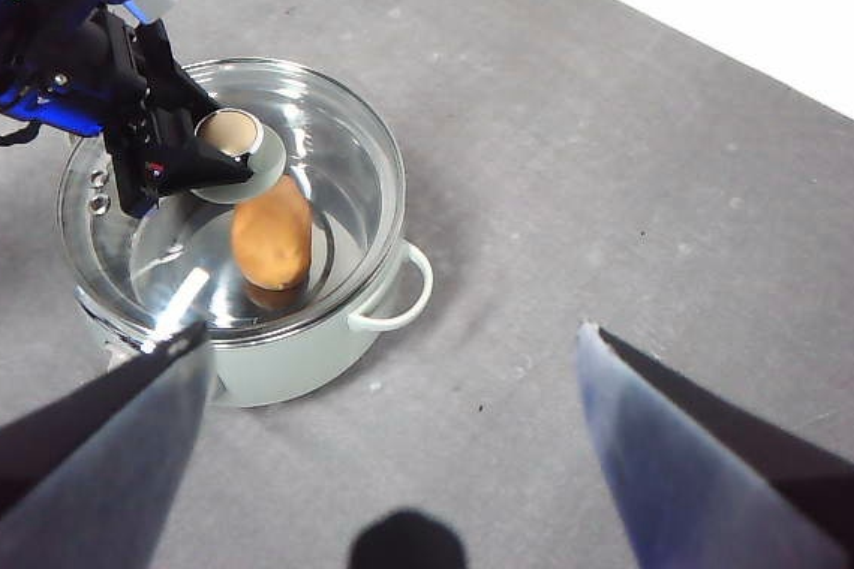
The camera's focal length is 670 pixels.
the potato at (274,237) lateral side relative to the gripper = Left.
horizontal and vertical fingertip correction for the pot at (294,352) = 6.7 centimetres to the left; 17.9 centimetres down.
fingertip plane to the pot at (294,352) = 26.6 centimetres.
forward reach from the jaw tips to the potato at (274,237) = 33.5 centimetres.
